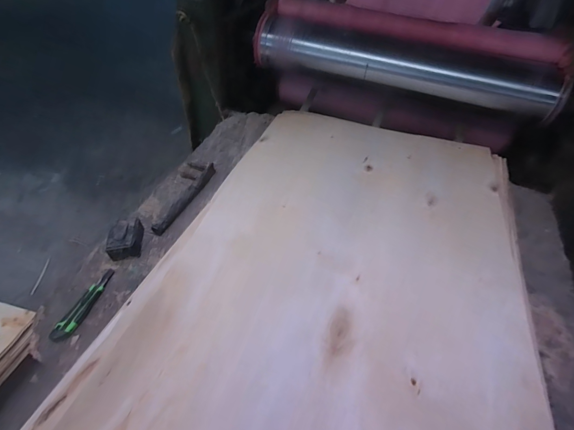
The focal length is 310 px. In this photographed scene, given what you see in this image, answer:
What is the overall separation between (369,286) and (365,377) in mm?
207

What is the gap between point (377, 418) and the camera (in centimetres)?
58.4

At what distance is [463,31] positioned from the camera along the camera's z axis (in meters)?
1.149

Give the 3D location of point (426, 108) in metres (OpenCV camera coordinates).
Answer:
(0.654, -0.503, 1.453)

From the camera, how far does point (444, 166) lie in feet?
3.551

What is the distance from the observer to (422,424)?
1.891ft

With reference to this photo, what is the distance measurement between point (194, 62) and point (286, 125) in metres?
0.465

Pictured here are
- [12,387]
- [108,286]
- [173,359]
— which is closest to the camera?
[173,359]

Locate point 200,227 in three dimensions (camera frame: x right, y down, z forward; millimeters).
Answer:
(-236, 34, 856)

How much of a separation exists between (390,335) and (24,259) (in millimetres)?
1802

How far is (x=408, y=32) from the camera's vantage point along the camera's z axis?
1169 millimetres

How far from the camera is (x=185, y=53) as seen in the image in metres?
1.246

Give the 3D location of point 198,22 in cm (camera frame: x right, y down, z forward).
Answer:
(-33.1, -71.9, 114.3)

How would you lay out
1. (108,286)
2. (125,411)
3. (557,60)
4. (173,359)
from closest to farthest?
(125,411) → (173,359) → (108,286) → (557,60)

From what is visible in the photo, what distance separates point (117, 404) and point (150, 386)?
0.192 ft

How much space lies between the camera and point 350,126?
1222mm

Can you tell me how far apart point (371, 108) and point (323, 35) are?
0.365m

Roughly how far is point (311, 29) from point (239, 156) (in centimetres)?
58.9

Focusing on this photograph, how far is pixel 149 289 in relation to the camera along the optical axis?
74.6 cm

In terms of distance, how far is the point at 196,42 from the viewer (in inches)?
47.10

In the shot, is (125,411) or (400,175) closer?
(125,411)

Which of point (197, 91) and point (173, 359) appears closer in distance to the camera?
point (173, 359)
